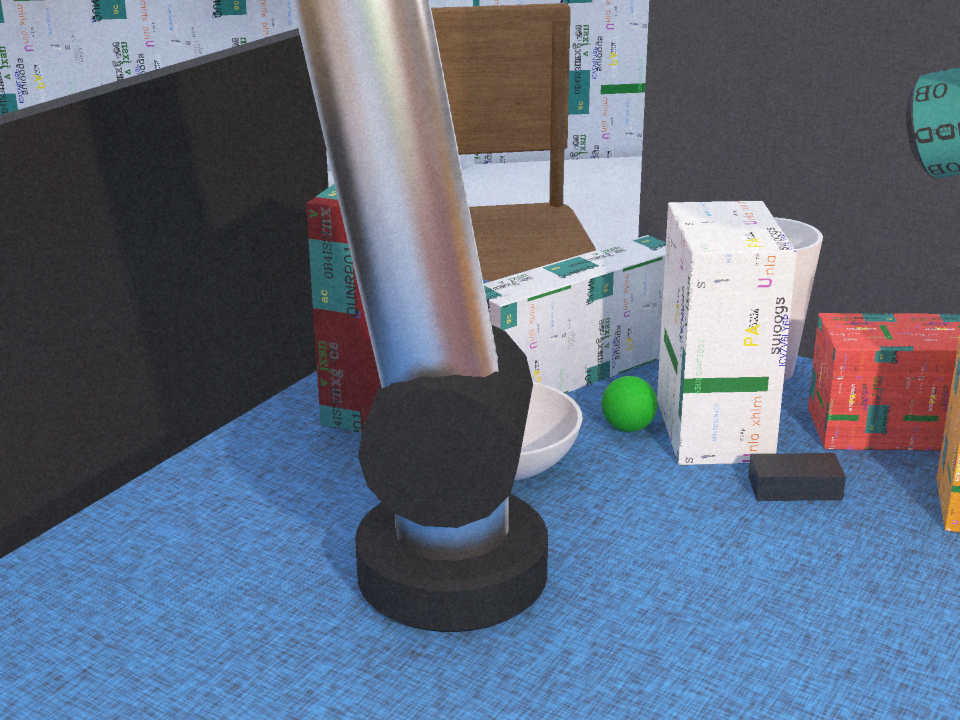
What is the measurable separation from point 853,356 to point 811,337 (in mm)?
571

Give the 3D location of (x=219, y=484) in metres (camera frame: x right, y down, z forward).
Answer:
(-0.175, 0.084, 0.920)

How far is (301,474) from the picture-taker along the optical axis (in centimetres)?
93.1

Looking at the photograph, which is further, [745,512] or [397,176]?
[745,512]

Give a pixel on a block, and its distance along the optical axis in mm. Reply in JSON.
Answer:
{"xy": [796, 477], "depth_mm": 889}

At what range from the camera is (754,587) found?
0.811 m

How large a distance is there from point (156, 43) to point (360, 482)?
3492 millimetres

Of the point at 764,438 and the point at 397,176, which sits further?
the point at 764,438

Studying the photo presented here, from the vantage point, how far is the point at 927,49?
4.279ft

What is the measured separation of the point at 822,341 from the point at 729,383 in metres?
0.095

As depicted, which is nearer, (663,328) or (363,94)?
(363,94)

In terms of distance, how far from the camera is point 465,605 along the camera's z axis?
0.762 m

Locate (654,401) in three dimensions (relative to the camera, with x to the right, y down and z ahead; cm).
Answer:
(12.3, 2.9, 96.7)

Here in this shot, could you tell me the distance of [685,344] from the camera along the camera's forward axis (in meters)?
0.902

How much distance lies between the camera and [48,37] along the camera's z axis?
4.083 meters

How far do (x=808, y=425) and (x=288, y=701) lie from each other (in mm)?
451

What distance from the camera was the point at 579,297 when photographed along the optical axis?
3.308 ft

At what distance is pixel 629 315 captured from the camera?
104.8 centimetres
